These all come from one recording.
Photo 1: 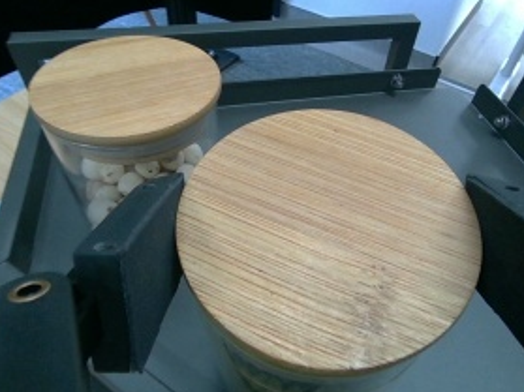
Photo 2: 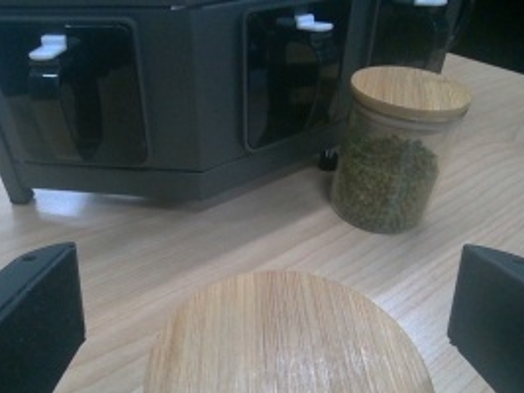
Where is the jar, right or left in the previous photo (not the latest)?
left
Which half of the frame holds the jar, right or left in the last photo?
right
